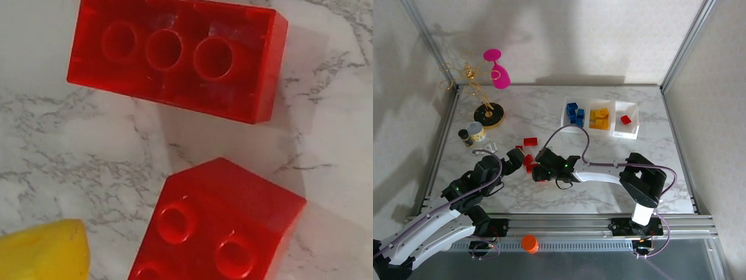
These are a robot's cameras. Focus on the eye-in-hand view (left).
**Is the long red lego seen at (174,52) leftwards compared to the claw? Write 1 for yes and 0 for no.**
1

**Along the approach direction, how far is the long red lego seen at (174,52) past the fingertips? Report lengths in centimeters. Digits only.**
4.9

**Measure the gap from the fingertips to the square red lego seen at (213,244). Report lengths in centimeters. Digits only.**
0.7

